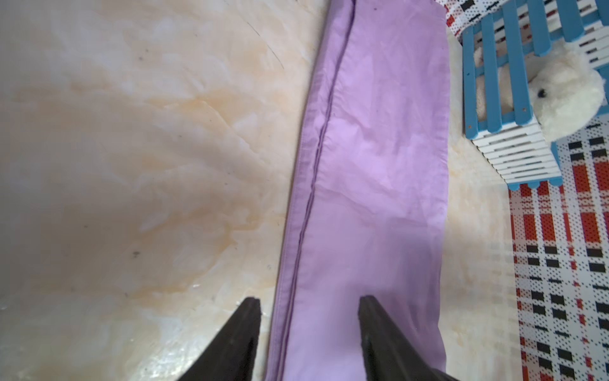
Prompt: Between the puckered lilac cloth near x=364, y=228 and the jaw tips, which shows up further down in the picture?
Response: The jaw tips.

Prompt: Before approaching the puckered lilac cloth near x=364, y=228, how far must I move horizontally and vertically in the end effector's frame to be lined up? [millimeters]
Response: 60 mm to the right, 48 mm down.

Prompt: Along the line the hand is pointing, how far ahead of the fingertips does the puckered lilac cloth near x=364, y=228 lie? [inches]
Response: 4.7 in.

